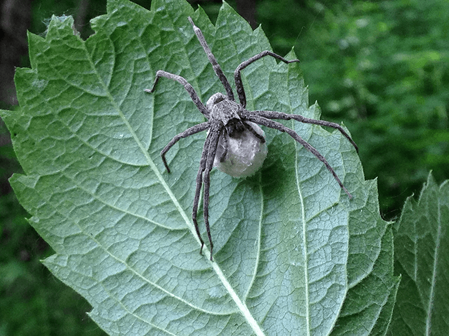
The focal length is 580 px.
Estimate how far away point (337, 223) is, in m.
0.104
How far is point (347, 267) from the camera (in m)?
0.103
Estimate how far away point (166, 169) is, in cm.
10.9
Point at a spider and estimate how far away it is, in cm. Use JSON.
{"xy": [232, 127], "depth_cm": 12.5}
